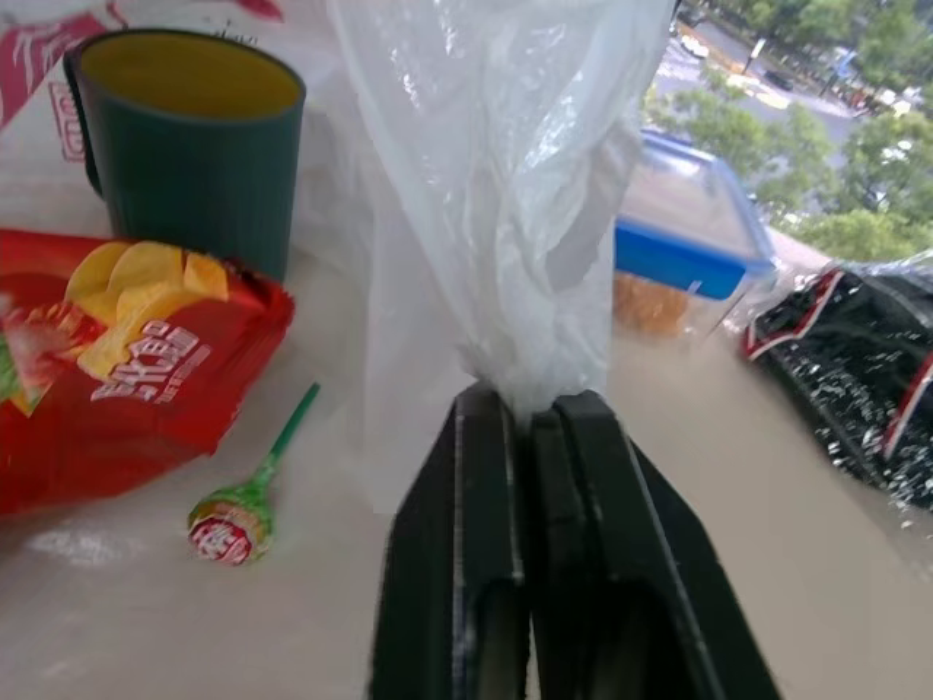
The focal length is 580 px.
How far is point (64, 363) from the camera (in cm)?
14.8
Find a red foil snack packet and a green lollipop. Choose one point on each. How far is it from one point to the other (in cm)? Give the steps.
Red foil snack packet: pixel (134, 343), depth ≈ 15.7 cm
Green lollipop: pixel (231, 521), depth ≈ 16.8 cm
Offset across the image ≈ 5.7 cm
Depth offset = 16.8 − 15.7 = 1.1 cm
Distance = √(offset across the image² + depth offset²) = √(5.7² + 1.1²) = 5.8 cm
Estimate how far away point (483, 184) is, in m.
0.092
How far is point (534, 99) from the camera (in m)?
0.095
